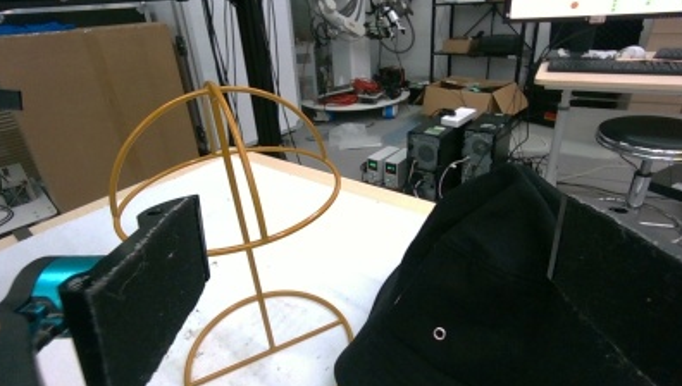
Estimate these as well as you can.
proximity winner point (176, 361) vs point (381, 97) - Point (176, 361).
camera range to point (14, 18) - 1.7m.
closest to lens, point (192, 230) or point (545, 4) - Point (192, 230).
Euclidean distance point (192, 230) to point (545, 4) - 1.8m.
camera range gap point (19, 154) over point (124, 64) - 0.3m.
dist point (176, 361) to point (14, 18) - 2.1m.
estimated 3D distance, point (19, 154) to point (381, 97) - 2.5m.
